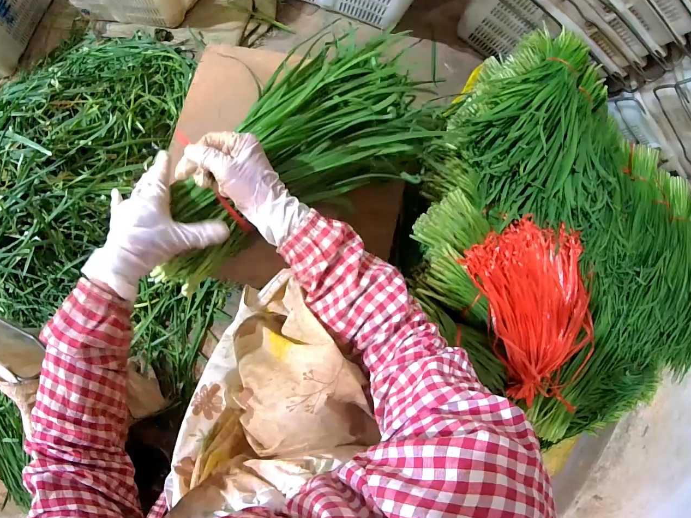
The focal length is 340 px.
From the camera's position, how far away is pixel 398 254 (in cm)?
66.6

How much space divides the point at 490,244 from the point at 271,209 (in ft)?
1.296

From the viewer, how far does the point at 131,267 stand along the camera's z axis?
25.1 cm

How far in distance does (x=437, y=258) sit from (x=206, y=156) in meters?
0.397

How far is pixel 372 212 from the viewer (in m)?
0.592

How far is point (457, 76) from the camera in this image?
0.821 meters

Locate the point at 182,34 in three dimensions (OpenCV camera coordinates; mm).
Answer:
(-428, -601, 668)

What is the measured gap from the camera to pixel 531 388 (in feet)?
1.889

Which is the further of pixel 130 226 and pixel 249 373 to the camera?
pixel 249 373

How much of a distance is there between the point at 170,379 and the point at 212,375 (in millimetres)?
303

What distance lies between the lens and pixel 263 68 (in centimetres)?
44.5

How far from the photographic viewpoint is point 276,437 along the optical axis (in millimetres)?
277

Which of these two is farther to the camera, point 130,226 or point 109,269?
point 130,226

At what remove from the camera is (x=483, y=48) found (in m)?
0.808

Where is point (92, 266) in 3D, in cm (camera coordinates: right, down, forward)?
(-22.4, 1.1, 23.6)

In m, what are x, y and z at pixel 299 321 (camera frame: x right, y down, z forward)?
(-0.050, 0.068, 0.356)

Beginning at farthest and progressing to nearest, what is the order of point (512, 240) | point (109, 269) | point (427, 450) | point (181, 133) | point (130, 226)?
point (512, 240) > point (181, 133) > point (130, 226) > point (109, 269) > point (427, 450)

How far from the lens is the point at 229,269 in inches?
17.11

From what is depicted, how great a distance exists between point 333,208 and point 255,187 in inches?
7.73

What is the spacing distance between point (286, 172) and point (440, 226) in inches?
11.48

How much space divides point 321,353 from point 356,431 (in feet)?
0.344

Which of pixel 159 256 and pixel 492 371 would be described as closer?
pixel 159 256

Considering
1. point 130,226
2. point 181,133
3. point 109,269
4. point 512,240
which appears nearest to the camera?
point 109,269
